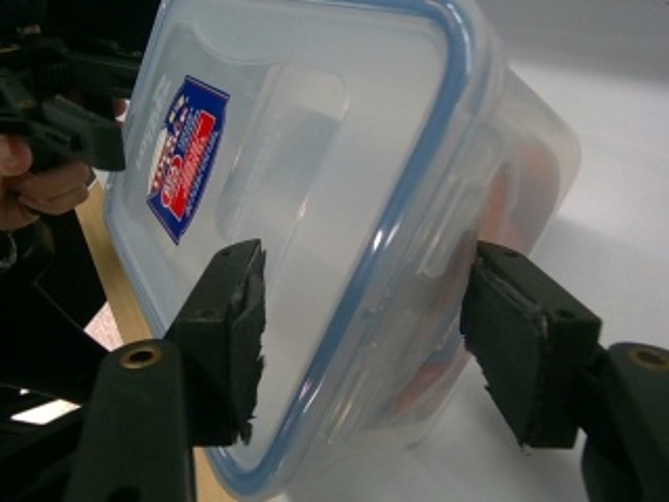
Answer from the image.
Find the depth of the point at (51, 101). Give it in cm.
The camera is 20.1cm from the point at (51, 101).
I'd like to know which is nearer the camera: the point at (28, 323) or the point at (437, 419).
The nearer one is the point at (437, 419).
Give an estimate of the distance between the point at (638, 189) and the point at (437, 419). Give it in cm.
roughly 10.0cm
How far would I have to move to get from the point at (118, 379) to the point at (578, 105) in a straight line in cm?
Straight line: 18.3cm.
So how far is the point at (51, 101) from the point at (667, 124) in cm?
Close to 24.6cm.
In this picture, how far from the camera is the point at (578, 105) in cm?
I'd estimate 17.5cm.
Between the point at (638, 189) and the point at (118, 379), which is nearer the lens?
It looks like the point at (118, 379) is nearer.
